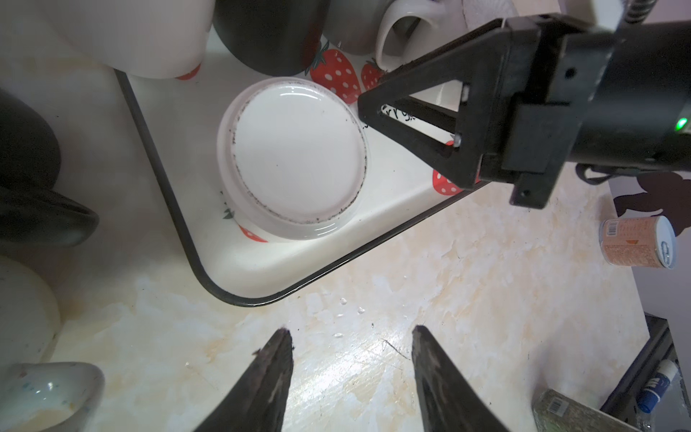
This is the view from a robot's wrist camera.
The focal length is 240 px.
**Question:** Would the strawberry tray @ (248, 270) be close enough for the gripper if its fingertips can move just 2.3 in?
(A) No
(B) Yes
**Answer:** A

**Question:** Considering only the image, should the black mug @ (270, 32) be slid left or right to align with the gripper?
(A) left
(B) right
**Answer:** B

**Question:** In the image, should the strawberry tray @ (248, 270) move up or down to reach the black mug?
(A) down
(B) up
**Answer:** B

